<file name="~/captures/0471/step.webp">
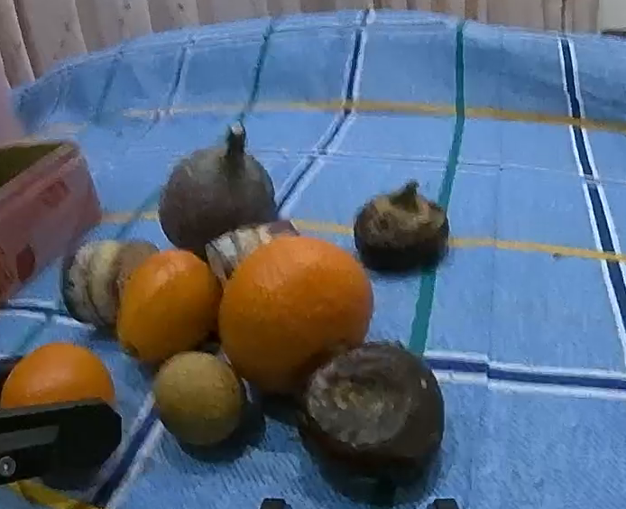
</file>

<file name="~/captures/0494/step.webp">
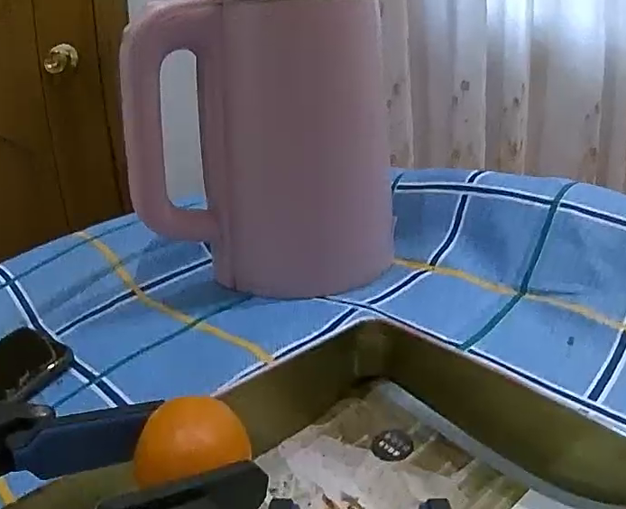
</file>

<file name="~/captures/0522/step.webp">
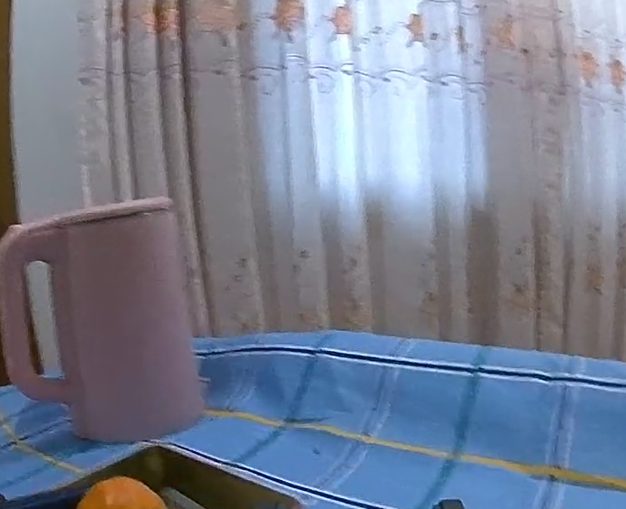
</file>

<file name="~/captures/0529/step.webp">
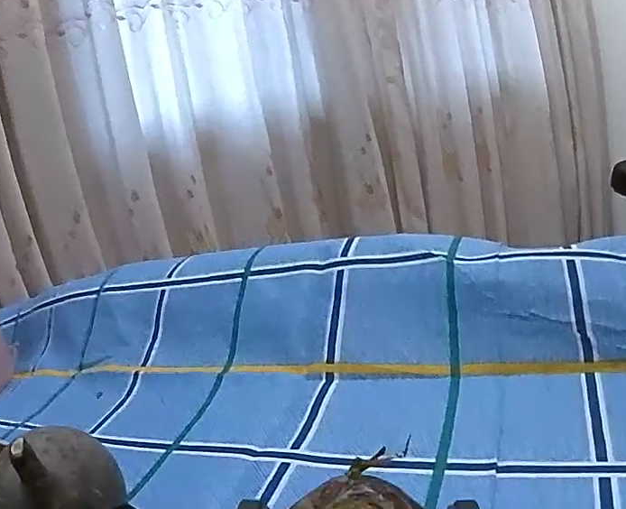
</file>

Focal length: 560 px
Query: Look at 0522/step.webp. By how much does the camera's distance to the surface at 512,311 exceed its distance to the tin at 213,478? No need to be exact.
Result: 1093 millimeters.
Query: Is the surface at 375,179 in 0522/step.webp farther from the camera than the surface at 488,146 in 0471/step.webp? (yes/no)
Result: Yes.
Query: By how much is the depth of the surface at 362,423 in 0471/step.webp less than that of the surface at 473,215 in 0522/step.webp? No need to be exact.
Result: 1293 millimeters.
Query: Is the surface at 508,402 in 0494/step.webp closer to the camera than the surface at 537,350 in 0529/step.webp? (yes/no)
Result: Yes.
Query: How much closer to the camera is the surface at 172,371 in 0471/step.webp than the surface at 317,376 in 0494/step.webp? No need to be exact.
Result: 92 millimeters.
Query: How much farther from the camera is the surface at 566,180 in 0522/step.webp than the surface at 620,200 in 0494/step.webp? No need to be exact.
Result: 1135 millimeters.
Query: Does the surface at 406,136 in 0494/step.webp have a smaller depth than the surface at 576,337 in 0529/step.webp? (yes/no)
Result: No.
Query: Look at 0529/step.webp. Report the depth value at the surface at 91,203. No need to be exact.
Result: 1085 millimeters.
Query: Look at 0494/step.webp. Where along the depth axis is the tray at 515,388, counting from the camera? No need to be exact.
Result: 199 millimeters.
